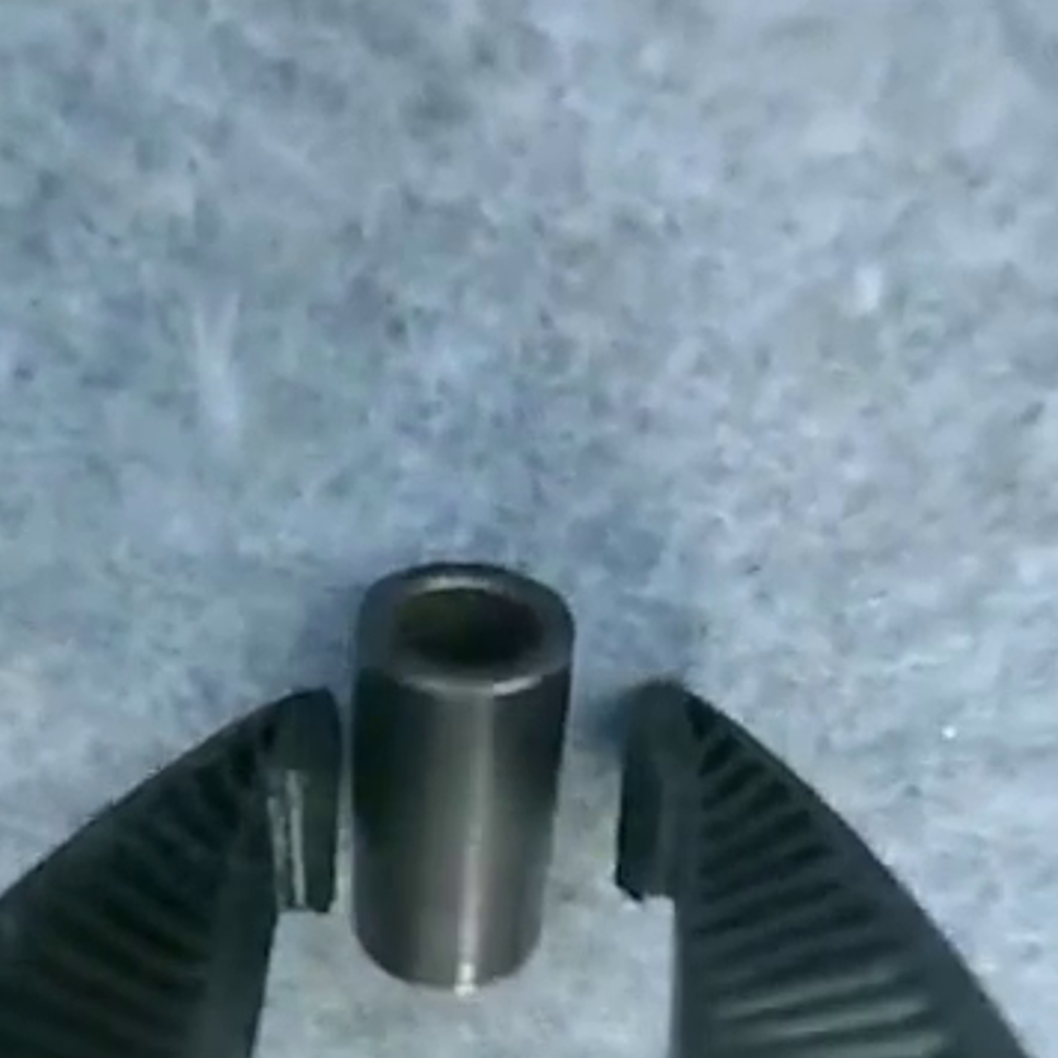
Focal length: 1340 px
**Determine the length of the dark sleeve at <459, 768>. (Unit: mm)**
38 mm

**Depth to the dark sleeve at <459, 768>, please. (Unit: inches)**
4.2 in

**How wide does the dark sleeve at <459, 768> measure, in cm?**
1.7 cm

